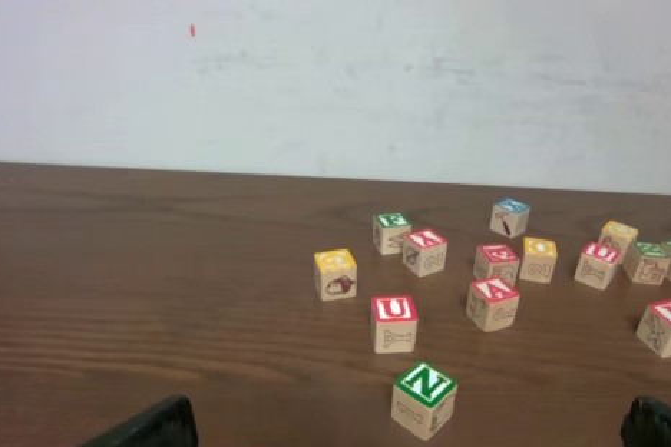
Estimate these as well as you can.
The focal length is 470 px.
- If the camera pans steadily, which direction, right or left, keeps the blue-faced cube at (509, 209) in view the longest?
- Right
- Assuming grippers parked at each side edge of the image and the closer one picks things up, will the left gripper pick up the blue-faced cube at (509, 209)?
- No
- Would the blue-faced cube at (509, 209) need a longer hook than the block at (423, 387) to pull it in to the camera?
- Yes
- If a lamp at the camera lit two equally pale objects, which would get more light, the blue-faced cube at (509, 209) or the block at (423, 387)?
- The block
